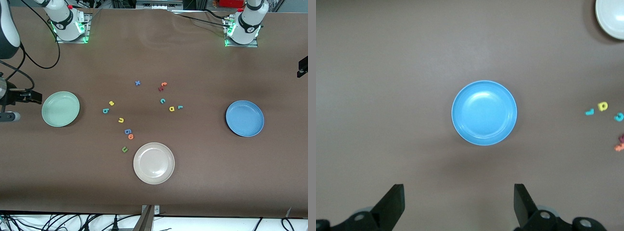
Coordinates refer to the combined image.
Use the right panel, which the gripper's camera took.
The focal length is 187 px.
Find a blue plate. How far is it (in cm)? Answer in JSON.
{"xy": [484, 113], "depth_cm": 57.9}
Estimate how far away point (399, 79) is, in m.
0.568
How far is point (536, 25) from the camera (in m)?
0.548
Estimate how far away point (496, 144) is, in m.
0.598
